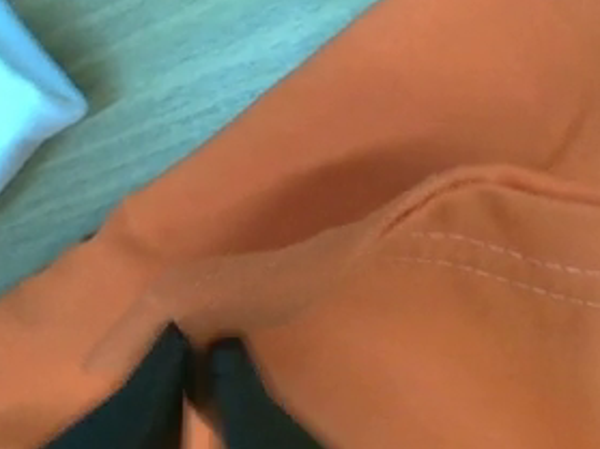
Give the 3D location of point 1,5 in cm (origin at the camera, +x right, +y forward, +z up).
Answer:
(-7.1, 19.4, 5.2)

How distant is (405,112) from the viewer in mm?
192

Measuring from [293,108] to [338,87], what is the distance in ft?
0.039

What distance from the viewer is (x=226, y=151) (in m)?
0.203

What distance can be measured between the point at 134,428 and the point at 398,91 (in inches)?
4.63

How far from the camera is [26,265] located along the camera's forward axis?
228mm

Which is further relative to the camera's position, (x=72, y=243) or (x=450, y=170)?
(x=72, y=243)

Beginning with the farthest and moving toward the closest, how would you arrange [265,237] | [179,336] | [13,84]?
[265,237] > [13,84] > [179,336]

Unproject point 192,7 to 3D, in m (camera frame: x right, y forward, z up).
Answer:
(-0.026, 0.198, 0.051)

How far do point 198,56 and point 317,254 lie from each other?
0.182 feet

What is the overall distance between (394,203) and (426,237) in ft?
0.036

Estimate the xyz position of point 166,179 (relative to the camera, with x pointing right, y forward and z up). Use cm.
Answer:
(-3.3, 20.7, 1.1)

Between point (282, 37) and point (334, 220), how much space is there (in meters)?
0.044

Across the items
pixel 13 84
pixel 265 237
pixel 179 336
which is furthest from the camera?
pixel 265 237

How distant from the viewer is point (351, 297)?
19.9 cm

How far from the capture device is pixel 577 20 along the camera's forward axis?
7.17 inches

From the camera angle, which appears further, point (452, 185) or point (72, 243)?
point (72, 243)

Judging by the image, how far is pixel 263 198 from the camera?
0.204m

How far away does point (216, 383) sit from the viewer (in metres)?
0.113

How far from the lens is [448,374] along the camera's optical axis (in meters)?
0.198

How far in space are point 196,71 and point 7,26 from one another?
0.045 meters

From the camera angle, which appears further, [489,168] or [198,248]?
[198,248]

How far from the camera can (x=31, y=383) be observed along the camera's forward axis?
22.6 centimetres
